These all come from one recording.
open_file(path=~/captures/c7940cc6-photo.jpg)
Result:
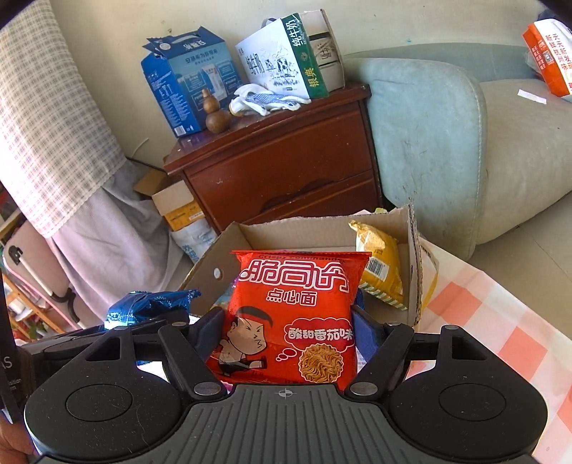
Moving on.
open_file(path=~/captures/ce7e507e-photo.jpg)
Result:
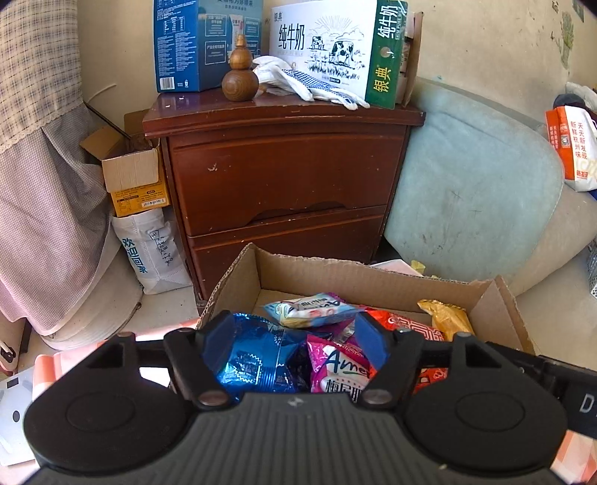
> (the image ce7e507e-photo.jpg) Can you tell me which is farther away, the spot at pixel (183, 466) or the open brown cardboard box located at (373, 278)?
The open brown cardboard box located at (373, 278).
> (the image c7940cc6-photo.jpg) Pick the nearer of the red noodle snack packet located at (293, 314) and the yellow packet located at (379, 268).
The red noodle snack packet.
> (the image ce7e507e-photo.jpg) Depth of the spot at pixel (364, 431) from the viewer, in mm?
About 48 millimeters.
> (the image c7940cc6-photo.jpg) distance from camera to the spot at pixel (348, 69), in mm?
About 525 millimeters.
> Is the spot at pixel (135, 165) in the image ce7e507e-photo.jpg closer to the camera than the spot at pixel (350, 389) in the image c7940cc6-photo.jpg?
No.
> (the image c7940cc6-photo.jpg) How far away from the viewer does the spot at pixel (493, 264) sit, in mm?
About 593 millimeters.
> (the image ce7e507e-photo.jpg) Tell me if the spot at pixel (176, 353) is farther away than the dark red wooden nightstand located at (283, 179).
No.
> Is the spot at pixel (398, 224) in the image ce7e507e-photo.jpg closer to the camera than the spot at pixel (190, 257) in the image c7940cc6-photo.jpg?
Yes.
